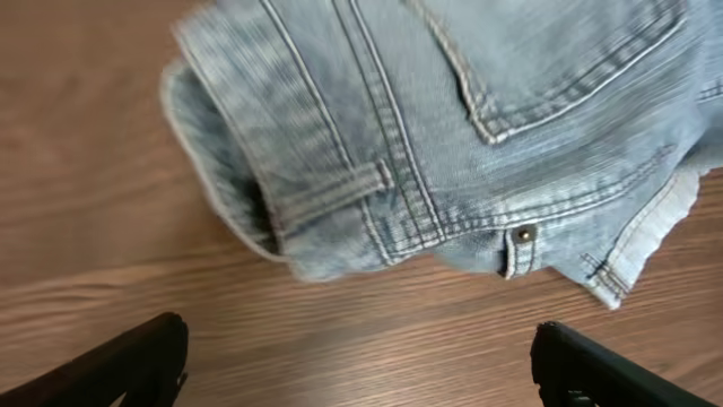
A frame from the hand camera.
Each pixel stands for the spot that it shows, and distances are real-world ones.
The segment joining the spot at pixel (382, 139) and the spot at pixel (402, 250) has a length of 43 mm.
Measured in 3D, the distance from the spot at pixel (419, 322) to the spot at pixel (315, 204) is 155 mm.
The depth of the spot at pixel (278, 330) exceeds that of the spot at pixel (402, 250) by 105 mm.
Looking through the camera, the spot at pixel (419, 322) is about 261 mm away.
